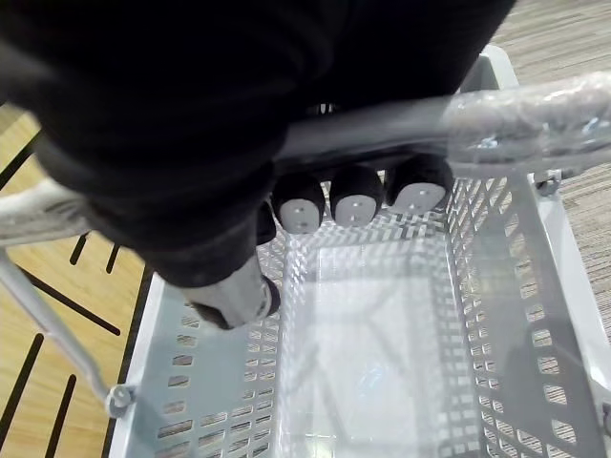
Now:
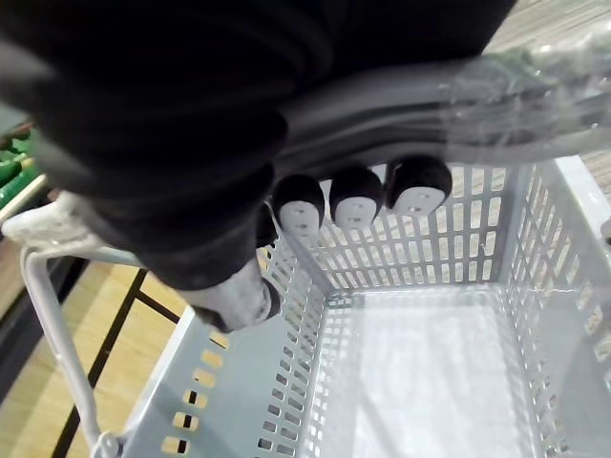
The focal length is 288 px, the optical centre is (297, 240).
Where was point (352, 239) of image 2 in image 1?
hidden
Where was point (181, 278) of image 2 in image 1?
on the gripper
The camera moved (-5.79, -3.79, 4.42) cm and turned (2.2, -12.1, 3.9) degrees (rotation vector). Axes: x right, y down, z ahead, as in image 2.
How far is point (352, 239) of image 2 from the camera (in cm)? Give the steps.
Same point in image 1: hidden, so can't triangulate
Estimated depth ~ 32.2 cm
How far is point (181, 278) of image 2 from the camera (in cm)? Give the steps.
Same point in image 1: it moves with the camera, so can't triangulate
Estimated depth ~ 7.1 cm
